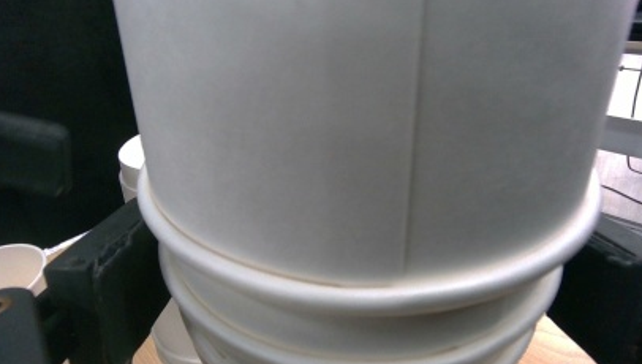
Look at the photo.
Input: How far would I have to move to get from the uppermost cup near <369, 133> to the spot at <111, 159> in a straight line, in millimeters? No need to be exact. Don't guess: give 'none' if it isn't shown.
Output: ~1276 millimetres
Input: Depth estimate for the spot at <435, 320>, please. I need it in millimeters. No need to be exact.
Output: ~54 millimetres
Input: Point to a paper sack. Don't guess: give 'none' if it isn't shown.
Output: none
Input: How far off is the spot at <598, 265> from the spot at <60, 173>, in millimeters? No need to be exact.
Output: ~169 millimetres
